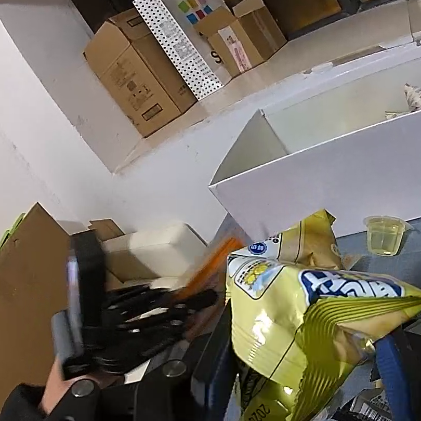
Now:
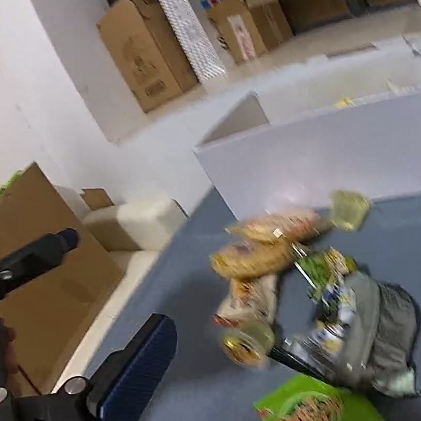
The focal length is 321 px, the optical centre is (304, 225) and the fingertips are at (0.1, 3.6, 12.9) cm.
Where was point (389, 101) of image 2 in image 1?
[417, 116]
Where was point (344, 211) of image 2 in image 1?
[383, 240]
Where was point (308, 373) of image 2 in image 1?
out of view
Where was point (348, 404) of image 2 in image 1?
out of view
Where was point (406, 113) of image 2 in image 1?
out of view
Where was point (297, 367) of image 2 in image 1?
out of view
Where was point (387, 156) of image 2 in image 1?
out of view
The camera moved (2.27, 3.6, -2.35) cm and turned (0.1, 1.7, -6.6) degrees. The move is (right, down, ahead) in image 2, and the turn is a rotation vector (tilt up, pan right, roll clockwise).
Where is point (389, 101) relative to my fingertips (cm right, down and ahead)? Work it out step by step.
Same point in image 1: (417, 116)
Lens distortion: too large to triangulate
Estimated depth ≈ 27.1 cm
Right of the camera ≈ 7.8 cm
Down from the camera ≈ -11.3 cm
From the fingertips = (right, down, depth) − fingertips = (7.8, -11.3, 27.1) − (0.1, 3.6, 12.9) = (7.7, -14.9, 14.2) cm
Would the fingertips close on that exact spot? no
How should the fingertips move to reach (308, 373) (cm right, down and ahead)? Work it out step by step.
Same point in image 1: out of view, so can't triangulate
Estimated depth ≈ 18.9 cm
Right of the camera ≈ 0.2 cm
Down from the camera ≈ 9.5 cm
From the fingertips = (right, down, depth) − fingertips = (0.2, 9.5, 18.9) − (0.1, 3.6, 12.9) = (0.1, 5.9, 6.0) cm
Would the fingertips close on that exact spot? no
